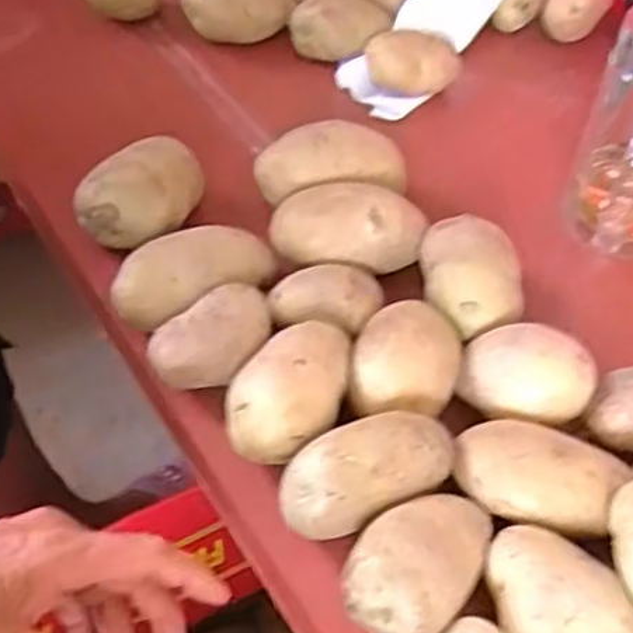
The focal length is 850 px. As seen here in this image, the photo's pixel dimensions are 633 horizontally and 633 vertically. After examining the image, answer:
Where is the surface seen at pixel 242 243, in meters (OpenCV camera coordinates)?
(-0.041, -0.040, 0.474)

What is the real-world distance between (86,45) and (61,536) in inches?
17.61

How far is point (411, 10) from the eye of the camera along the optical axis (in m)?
0.658

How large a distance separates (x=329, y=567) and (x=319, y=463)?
5.6 cm

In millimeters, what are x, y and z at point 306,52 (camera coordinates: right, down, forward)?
(-7, -207, 675)

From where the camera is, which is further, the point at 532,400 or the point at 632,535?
the point at 532,400

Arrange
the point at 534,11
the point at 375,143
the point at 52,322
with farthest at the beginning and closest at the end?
the point at 52,322
the point at 534,11
the point at 375,143

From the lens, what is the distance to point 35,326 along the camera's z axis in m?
1.005

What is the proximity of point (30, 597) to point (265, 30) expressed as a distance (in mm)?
491

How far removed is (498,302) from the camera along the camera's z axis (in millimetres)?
454

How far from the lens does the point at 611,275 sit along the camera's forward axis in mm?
535

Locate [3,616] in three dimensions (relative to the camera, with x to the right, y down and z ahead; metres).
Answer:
(-0.119, 0.115, 0.324)

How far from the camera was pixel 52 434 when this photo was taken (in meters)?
0.923

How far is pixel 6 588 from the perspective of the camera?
32.5 cm

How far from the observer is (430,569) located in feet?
1.148

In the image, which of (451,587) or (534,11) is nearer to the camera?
(451,587)

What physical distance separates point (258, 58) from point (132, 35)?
100 mm

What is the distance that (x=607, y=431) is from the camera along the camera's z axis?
416 mm

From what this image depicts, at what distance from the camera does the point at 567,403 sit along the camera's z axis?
418 millimetres

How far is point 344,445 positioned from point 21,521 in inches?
5.43

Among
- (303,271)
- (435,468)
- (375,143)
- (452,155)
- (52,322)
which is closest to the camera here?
(435,468)

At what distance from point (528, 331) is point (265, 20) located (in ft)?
1.222
